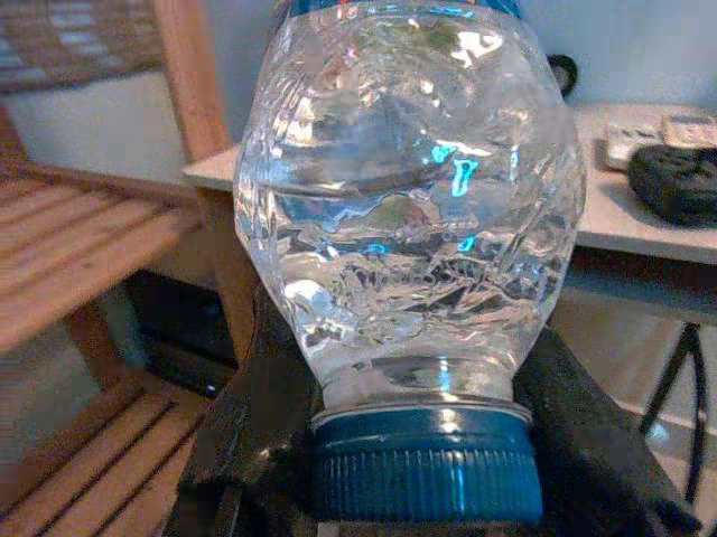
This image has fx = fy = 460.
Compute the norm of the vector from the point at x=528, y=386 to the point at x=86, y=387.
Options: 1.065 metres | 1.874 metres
1.065 metres
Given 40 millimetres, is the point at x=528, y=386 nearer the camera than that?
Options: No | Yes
No
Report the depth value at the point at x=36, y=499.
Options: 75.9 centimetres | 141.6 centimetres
75.9 centimetres
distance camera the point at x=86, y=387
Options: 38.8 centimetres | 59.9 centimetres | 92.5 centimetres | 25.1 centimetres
92.5 centimetres
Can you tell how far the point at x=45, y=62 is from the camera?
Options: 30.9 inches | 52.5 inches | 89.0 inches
30.9 inches
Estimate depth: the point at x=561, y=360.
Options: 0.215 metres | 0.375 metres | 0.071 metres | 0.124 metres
0.071 metres
